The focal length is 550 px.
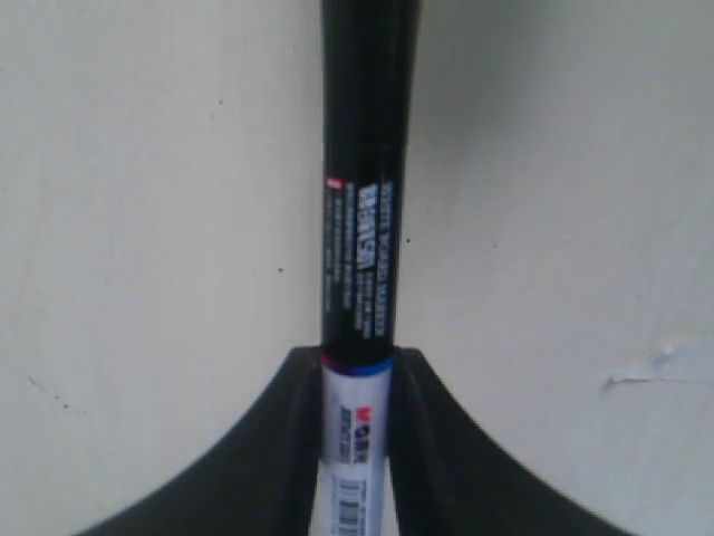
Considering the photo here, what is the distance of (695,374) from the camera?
0.615 feet

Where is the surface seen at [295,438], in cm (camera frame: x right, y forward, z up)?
(-0.9, 8.0, -2.8)

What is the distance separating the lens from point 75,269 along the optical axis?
0.552 ft

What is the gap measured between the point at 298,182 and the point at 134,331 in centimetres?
7.7

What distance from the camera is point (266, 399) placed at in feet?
0.303

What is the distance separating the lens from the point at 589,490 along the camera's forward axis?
21.8 cm

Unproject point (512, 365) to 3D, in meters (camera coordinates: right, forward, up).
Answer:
(0.053, 0.187, -0.041)

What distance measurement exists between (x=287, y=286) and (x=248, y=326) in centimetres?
2.1

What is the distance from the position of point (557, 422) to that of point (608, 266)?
0.067 m

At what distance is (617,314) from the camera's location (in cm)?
17.5

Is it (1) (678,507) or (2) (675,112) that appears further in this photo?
(1) (678,507)

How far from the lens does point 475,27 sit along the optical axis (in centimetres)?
13.3

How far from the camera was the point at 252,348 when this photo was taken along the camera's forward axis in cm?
18.4

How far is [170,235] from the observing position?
16.2 cm

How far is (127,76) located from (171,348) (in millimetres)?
89

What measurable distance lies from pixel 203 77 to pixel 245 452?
98 millimetres

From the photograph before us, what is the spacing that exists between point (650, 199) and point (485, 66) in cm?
6.2

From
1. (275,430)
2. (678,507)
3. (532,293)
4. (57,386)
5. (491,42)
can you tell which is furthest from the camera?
(678,507)

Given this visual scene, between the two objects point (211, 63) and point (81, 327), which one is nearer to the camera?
point (211, 63)

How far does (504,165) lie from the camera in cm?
15.1

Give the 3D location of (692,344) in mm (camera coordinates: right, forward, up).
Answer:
(110, 181, -33)

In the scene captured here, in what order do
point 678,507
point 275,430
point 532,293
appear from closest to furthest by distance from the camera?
1. point 275,430
2. point 532,293
3. point 678,507

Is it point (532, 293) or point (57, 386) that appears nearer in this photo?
point (532, 293)
